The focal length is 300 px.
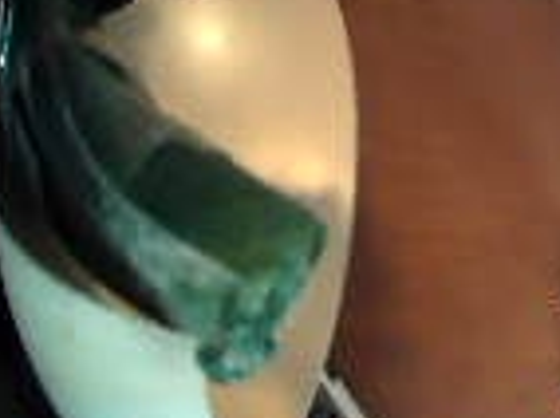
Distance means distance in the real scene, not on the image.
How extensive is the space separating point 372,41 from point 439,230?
0.835 m

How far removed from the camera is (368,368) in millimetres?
1034

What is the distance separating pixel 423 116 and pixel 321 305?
102.9 cm

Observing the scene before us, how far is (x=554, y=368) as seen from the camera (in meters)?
0.885

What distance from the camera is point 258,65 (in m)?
0.333

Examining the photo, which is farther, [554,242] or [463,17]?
[463,17]

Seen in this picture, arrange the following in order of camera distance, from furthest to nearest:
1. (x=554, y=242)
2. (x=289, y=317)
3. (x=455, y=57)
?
(x=455, y=57) > (x=554, y=242) > (x=289, y=317)

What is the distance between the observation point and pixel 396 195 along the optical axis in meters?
1.067

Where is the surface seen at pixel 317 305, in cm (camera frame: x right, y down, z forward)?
(2.8, 8.9, 30.1)

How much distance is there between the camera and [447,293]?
3.295 feet

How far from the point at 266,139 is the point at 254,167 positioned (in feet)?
0.094

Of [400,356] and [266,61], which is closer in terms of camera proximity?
[266,61]

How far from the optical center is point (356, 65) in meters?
1.142

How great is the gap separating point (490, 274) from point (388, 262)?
1.347 ft

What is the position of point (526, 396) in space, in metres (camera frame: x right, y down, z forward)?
(0.813, 0.875, 0.906)

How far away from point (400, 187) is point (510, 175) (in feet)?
1.629

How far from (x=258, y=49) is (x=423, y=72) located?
104.4 cm

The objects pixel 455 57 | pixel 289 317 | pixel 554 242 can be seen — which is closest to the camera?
pixel 289 317

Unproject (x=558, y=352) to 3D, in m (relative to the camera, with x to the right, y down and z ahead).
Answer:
(1.013, 0.736, 0.884)

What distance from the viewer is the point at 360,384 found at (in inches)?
40.69

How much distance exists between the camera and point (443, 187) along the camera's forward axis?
1.038 meters

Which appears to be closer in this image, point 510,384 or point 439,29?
point 510,384

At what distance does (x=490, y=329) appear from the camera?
960 millimetres
